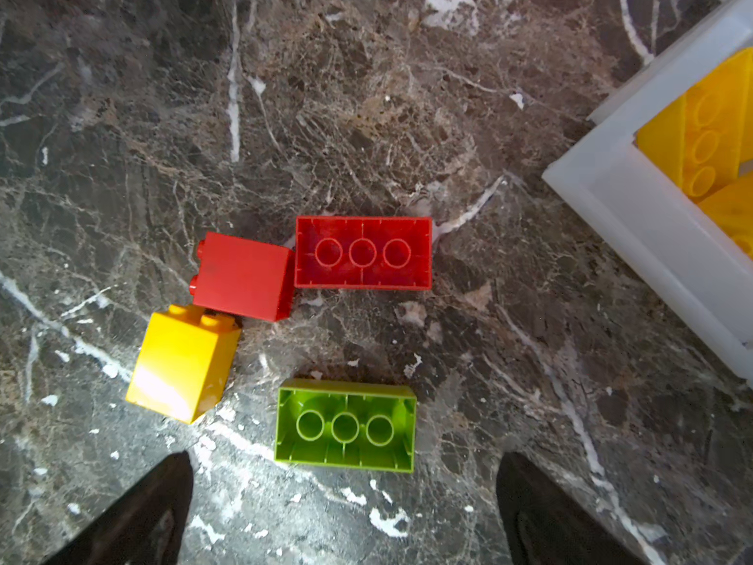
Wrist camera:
Input: How far from the camera would you say the square yellow brick located at (191, 340) is? Round it.
Output: About 14 centimeters.
Input: Length of the straight line joining the green brick located at (343, 423) and the square yellow brick located at (191, 340)? Round it.
Output: About 8 centimeters.
Input: What would a ruler say the green brick located at (343, 423) is, lengthwise? Round it.
Output: About 6 centimeters.
